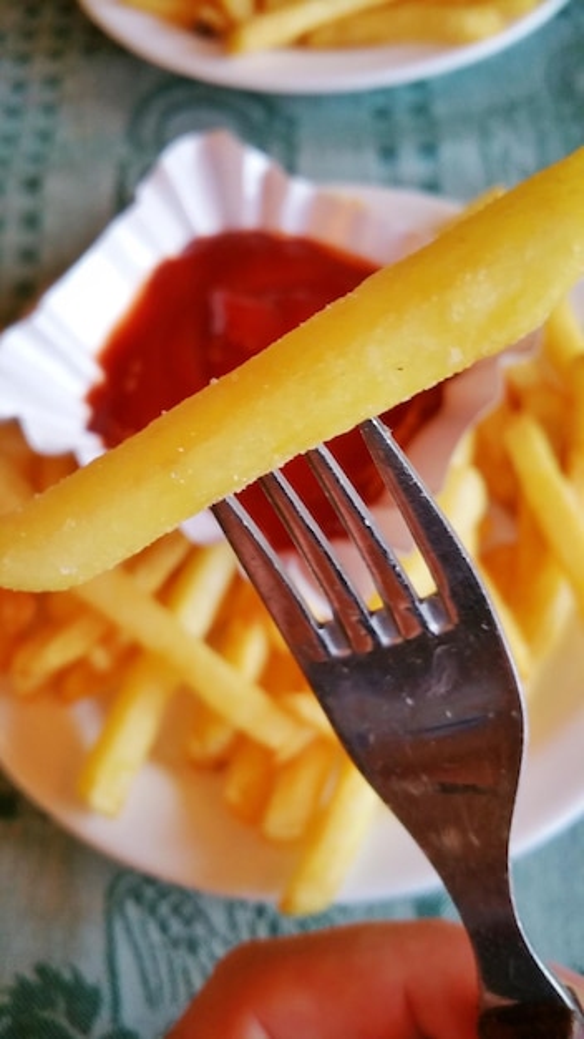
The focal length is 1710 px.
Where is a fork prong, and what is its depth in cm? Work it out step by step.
Location: (425, 523)
Edge pixels: (370, 420), (475, 608)
Size in the image = √((475 - 370)² + (608 - 420)²) = 215 px
Real size ≈ 3.1 cm
Distance = focal length × real size / size in the image = 1710 × 3.1 / 215 = 24.7 cm
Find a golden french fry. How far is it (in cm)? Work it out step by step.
Location: (153, 682)
Edge pixels: (93, 805), (219, 543)
Size in the image = √((219 - 93)² + (805 - 543)²) = 291 px
Real size ≈ 5.2 cm
Distance = focal length × real size / size in the image = 1710 × 5.2 / 291 = 30.6 cm
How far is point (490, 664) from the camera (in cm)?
24.9
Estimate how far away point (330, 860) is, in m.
0.290
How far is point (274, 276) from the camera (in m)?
0.364
